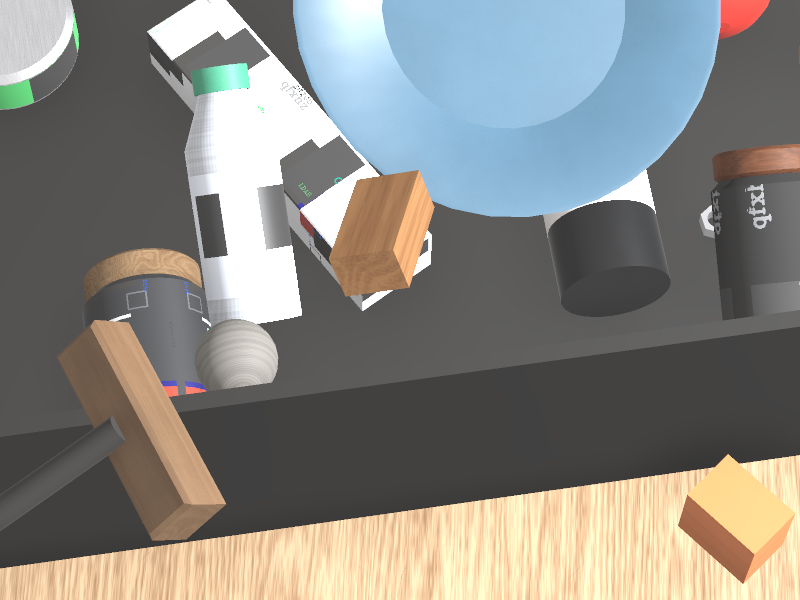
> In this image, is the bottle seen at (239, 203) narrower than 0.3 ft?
yep
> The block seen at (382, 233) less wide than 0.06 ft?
nope
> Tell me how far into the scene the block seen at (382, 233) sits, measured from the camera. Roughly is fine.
4 ft
